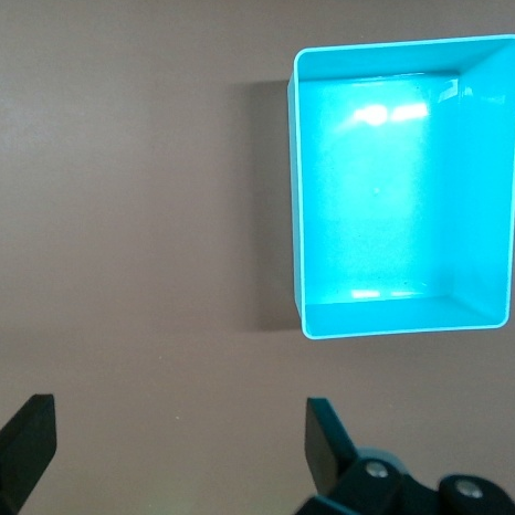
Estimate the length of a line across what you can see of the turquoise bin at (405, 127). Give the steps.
Actual span: about 32.7 cm
Edge pixels: (405, 42), (415, 330)
Apparent span = sqrt((415 - 405)^2 + (330 - 42)^2) = 288 px
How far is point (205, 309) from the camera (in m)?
0.60
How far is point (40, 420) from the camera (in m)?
0.14
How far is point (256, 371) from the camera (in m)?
0.62
